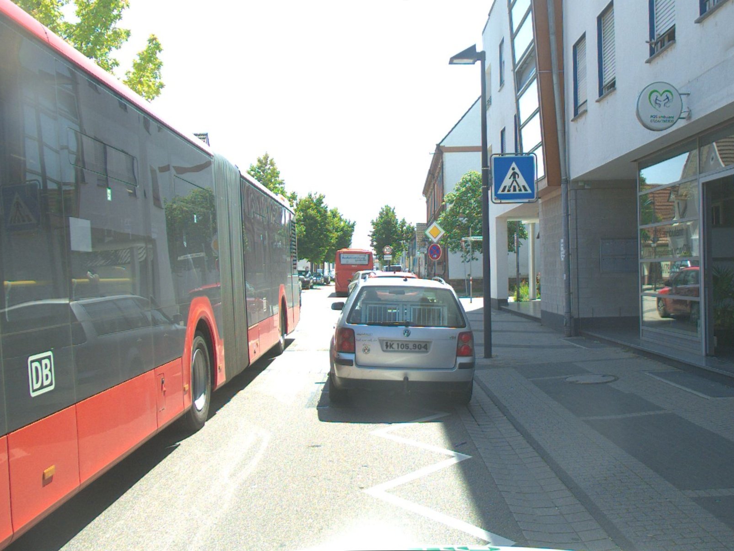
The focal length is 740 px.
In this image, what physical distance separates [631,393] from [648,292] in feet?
13.8

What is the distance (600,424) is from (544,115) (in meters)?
9.83

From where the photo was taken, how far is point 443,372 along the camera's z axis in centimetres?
793

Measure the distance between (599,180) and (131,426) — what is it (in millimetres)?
12543

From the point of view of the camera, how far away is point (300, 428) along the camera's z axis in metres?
7.38

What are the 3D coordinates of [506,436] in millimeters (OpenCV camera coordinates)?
(1342, 1478, 7073)

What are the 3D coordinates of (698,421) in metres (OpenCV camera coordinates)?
(3.21, 1.35, 7.04)

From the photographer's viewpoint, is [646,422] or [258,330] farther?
[258,330]

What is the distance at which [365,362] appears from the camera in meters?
8.00

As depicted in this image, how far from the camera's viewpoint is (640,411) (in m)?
7.74

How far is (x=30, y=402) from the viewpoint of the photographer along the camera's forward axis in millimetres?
3751

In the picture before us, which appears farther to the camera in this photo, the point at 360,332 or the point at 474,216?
the point at 474,216

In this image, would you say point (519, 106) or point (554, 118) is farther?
point (519, 106)

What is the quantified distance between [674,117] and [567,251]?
250 inches

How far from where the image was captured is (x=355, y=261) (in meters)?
48.2

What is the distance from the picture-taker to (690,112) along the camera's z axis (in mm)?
9514

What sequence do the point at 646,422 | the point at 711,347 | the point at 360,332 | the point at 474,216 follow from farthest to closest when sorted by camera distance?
the point at 474,216
the point at 711,347
the point at 360,332
the point at 646,422

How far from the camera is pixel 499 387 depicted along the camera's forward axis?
9899 mm

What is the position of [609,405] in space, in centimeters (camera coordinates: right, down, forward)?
(272, 138, 818)

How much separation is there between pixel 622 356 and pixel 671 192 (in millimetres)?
3022

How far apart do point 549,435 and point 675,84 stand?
5605 millimetres

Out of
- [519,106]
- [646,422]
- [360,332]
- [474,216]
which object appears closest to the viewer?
[646,422]

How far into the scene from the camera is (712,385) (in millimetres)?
8833
